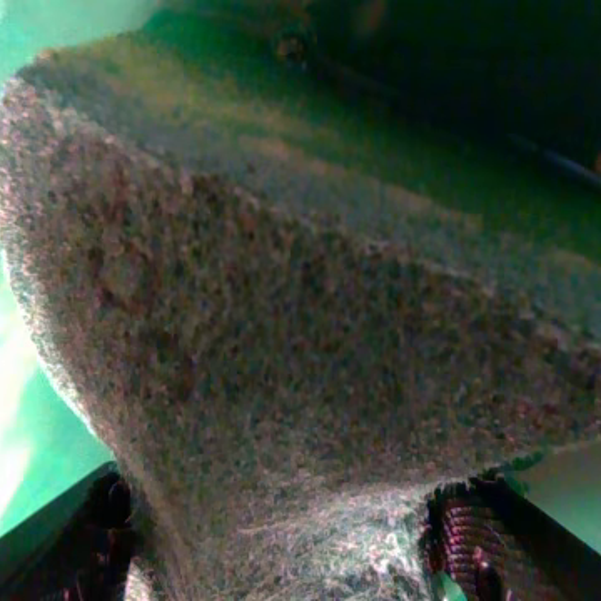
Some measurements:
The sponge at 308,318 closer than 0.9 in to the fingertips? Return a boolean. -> false
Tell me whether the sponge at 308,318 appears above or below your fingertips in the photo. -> above
